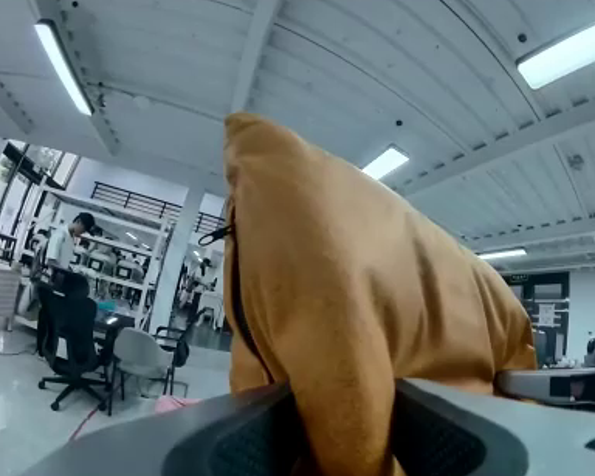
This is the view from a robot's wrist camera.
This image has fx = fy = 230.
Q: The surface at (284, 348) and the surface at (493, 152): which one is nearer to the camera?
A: the surface at (284, 348)
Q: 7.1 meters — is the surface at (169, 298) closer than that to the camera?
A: yes
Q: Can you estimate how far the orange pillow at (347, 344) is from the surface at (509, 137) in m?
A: 2.40 meters
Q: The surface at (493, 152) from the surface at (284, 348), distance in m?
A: 2.39 meters
